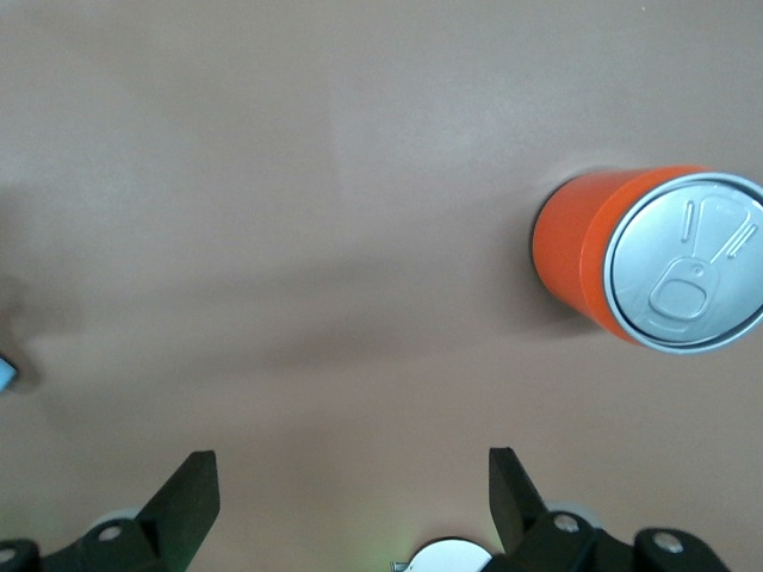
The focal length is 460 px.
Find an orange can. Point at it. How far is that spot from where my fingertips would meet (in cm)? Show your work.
Where the fingertips would meet: at (354, 455), depth ≈ 16.4 cm
Orange can: at (647, 250), depth ≈ 41.3 cm
Ahead = object depth - fingertip depth = 41.3 - 16.4 = 24.9 cm
Right of the fingertips ≈ 24.8 cm
Down from the fingertips ≈ -9.3 cm
Straight-line distance = √(ahead² + right² + down²) = √(24.9² + 24.8² + (-9.3)²) = 36.4 cm
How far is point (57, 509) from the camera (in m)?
0.741
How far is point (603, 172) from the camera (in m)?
0.549
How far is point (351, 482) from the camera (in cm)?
70.9
